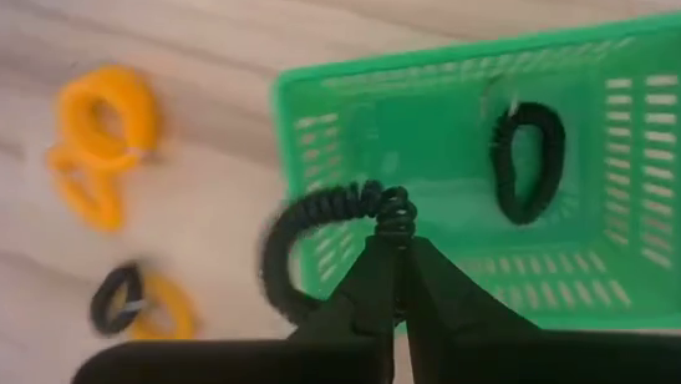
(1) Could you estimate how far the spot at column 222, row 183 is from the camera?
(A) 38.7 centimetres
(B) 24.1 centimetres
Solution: B
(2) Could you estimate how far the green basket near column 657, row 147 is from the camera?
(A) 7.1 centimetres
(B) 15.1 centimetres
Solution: B
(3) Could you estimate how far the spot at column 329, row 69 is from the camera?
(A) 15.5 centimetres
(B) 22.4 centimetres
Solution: A
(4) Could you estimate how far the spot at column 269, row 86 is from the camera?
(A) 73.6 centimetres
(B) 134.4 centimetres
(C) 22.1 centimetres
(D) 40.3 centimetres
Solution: C
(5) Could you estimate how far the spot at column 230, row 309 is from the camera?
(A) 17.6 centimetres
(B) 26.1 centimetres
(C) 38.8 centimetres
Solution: B
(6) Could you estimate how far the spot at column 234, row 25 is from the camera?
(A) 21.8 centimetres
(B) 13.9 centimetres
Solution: A
